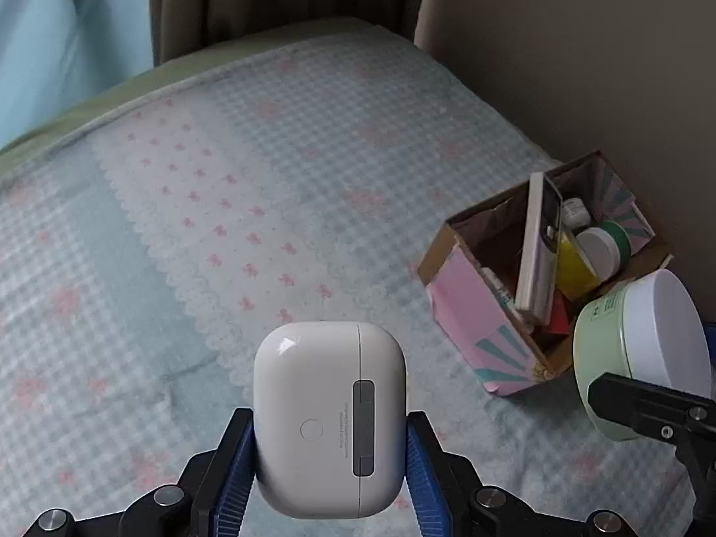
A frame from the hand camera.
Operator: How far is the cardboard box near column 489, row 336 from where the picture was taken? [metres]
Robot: 0.361 m
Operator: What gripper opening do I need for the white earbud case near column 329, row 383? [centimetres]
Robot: 4.1 cm
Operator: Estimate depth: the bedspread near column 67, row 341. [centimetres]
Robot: 35.8 cm
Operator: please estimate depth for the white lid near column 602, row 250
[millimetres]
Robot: 415 mm
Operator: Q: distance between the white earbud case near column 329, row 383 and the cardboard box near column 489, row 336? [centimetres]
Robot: 29.5 cm
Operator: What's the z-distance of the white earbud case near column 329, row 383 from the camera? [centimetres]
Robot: 10.5 cm
